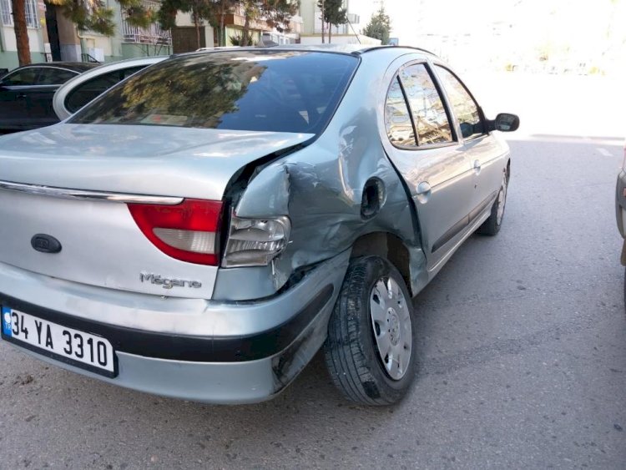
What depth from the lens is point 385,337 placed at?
2559mm

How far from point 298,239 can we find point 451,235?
5.92ft

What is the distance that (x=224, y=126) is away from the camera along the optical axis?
8.19ft

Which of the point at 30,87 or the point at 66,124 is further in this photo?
the point at 30,87

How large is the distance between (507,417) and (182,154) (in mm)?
1878

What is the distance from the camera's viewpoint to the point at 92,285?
204cm

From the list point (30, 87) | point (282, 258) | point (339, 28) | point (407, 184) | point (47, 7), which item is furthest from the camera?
point (339, 28)

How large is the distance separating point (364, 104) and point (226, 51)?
3.77ft

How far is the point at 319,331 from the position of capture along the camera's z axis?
7.33 ft

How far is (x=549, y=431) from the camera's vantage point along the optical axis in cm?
251

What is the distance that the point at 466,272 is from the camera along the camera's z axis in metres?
4.49

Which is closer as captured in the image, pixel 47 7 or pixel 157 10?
pixel 47 7

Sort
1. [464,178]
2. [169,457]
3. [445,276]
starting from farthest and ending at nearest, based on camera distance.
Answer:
[445,276], [464,178], [169,457]

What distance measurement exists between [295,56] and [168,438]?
6.67ft

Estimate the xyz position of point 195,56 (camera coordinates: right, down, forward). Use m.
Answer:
(-0.70, -1.06, 3.35)

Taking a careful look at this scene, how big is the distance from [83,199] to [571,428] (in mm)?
2271

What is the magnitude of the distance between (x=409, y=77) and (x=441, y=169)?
566 mm

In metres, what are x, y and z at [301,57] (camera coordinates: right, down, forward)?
(-0.06, -0.96, 3.04)

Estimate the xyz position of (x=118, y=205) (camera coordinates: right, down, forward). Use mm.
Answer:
(-657, -99, 1905)

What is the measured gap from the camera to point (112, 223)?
1925 millimetres

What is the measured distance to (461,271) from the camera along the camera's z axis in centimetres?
450

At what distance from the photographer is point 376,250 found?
2789 millimetres
